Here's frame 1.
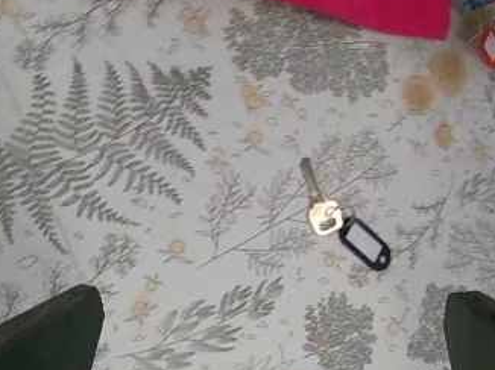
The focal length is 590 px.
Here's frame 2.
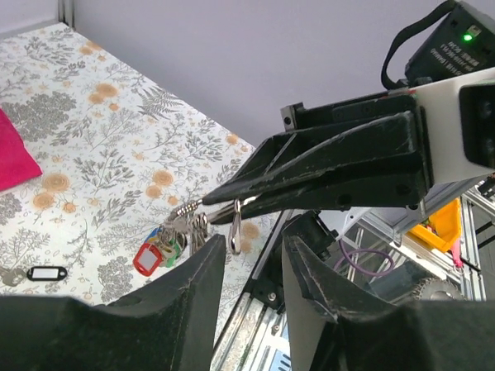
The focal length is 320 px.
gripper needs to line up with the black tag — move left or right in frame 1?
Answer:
right
